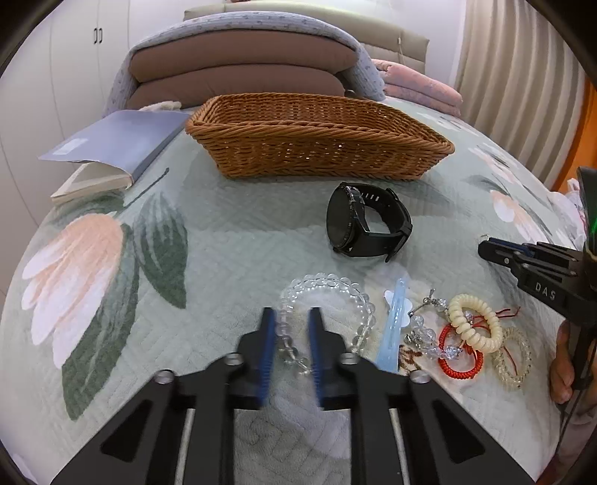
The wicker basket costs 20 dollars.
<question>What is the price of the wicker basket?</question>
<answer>20 dollars</answer>
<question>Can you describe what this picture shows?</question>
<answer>A black gripper reaches over a bed with a floral cover, where a wicker basket, a book, a black watch and some bracelets and hair accessories are laid out.</answer>
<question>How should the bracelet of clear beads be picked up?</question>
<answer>Gently, without pulling or stretching it</answer>
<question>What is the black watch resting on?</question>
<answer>The floral bed cover</answer>
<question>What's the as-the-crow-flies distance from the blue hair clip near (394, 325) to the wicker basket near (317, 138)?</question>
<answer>0.152m</answer>
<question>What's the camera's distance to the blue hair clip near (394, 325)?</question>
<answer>0.120m</answer>
